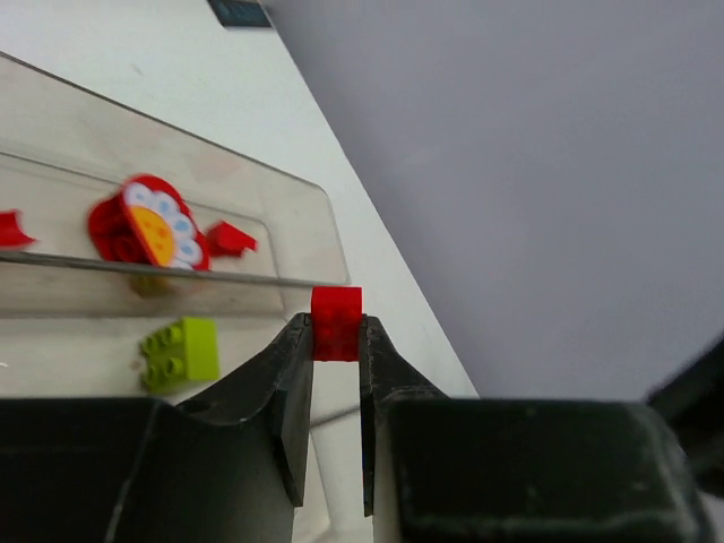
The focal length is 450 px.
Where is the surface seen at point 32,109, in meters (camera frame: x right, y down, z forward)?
(-0.162, -0.084, 0.221)

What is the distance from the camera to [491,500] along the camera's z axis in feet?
0.10

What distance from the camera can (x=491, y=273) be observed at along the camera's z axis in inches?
24.78

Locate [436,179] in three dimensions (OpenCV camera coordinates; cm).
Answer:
(11.0, -12.8, 59.0)

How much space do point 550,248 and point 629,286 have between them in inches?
4.61

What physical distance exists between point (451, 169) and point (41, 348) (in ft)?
1.64

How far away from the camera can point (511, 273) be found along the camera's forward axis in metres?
0.62

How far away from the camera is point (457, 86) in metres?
0.53

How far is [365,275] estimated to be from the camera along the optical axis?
1.579 feet

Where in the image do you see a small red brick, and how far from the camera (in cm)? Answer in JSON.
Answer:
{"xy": [336, 322], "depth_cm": 13.7}

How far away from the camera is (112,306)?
0.22m

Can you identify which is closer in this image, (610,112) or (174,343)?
(174,343)

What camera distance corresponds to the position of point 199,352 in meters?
0.22

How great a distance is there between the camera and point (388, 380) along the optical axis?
0.291 feet

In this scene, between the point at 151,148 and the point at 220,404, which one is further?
the point at 151,148

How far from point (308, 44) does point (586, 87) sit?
1.103 feet

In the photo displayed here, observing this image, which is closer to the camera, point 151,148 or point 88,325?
point 88,325

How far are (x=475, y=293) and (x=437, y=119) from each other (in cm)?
25.2
